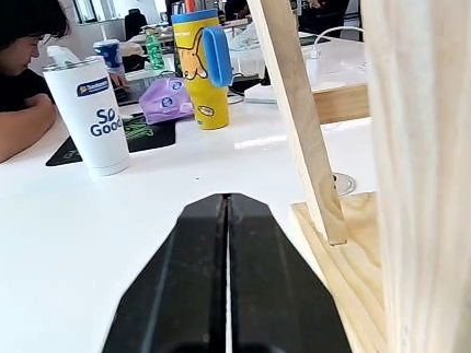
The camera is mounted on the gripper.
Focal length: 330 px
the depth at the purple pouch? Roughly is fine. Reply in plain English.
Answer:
The depth is 715 millimeters.
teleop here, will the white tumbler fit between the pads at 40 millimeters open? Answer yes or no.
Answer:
No.
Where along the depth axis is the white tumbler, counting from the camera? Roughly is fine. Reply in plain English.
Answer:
Close to 458 millimeters.
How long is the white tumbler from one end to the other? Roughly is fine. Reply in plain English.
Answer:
About 167 millimeters.
